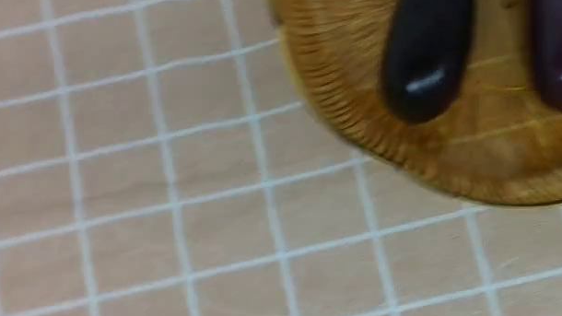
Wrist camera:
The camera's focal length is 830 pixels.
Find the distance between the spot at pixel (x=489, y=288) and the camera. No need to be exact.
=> 39 centimetres or so.
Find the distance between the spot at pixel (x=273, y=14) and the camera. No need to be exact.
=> 44 centimetres or so.
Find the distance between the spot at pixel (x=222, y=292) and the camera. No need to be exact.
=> 42 centimetres or so.
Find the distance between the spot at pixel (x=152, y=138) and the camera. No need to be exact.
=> 45 centimetres or so.
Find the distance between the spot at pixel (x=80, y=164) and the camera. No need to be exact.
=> 45 centimetres or so.
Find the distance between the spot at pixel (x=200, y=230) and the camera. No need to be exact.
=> 43 centimetres or so.
